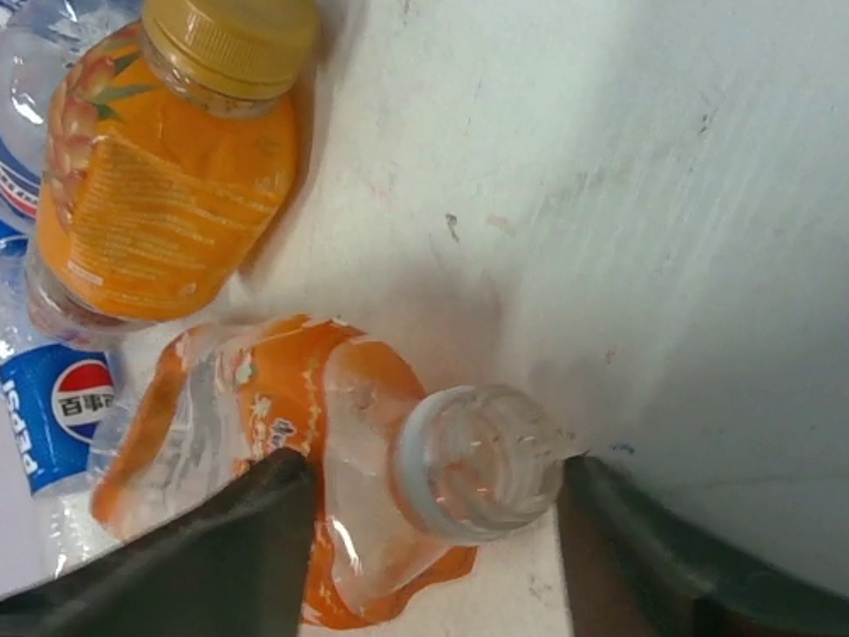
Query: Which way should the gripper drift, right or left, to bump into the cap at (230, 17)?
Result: Left
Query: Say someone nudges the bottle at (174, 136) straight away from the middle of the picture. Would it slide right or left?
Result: Left
